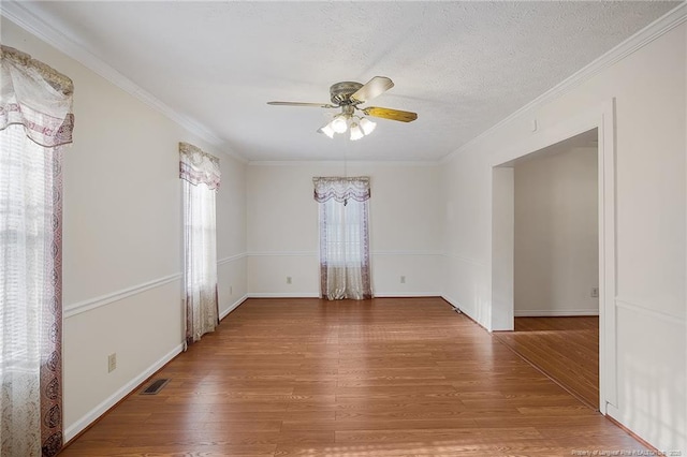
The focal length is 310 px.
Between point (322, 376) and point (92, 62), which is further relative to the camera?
point (322, 376)

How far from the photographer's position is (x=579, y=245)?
4.38 m

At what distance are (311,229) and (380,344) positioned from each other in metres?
2.72

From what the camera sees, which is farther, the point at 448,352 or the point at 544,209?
the point at 544,209

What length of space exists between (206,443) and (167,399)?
0.69 metres

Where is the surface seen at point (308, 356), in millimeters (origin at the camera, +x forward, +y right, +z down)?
(3145, -350, 1286)

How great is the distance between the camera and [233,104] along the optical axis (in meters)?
2.85

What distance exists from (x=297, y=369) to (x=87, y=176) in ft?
7.26

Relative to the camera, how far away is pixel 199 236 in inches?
139

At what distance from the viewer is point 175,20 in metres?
1.67

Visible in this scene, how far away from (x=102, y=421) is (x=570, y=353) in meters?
4.07

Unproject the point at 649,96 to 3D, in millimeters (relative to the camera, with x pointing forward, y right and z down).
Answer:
(1812, 1770, -766)

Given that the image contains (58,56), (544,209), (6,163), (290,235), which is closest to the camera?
(6,163)

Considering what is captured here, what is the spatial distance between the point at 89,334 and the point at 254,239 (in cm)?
362

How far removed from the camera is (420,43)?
189cm

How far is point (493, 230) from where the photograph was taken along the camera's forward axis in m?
3.72

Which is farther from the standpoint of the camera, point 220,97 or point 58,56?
point 220,97

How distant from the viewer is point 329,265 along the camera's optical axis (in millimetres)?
5566

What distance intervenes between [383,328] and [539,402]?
1907 millimetres

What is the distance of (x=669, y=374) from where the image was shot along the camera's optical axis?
174cm

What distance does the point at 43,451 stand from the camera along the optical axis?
1.74 meters

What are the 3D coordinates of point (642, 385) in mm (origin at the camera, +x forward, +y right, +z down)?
(1881, 1793, 943)

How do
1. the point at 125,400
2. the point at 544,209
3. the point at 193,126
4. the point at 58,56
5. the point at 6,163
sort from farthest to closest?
1. the point at 544,209
2. the point at 193,126
3. the point at 125,400
4. the point at 58,56
5. the point at 6,163
